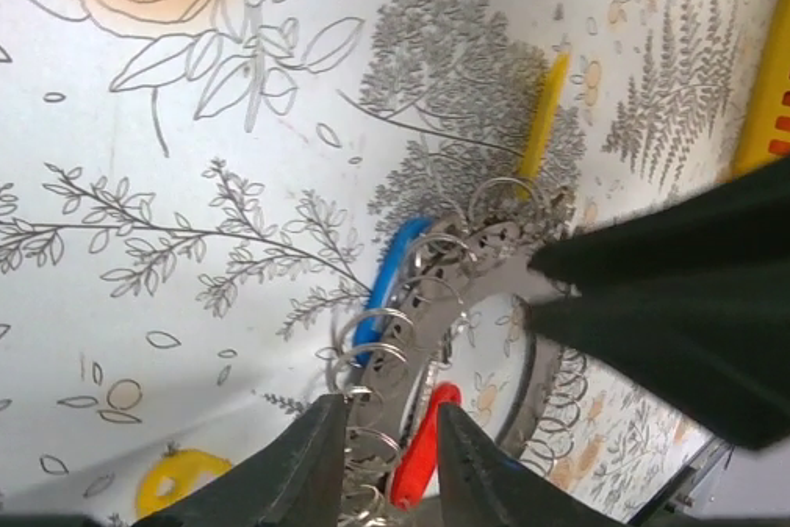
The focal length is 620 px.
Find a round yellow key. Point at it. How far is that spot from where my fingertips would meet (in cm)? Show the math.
Where the fingertips would meet: at (388, 413), depth: about 14.9 cm
Round yellow key: at (182, 466), depth: about 14.9 cm
Forward = object depth - fingertip depth = 14.9 - 14.9 = 0.0 cm
Right of the fingertips: about -5.0 cm
Down from the fingertips: about 1.3 cm
Distance = sqrt(forward^2 + right^2 + down^2) = sqrt(0.0^2 + (-5.0)^2 + 1.3^2) = 5.2 cm
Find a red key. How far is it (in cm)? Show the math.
Location: (415, 473)
Edges: (399, 506), (455, 385)
Apparent size = sqrt((455 - 399)^2 + (506 - 385)^2) = 133 px
True size: about 4.8 cm
Depth = focal length * true size / apparent size = 620 * 4.8 / 133 = 22.4 cm
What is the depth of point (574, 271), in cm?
19.4
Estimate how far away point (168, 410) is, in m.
0.141
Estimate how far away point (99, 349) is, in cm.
12.4
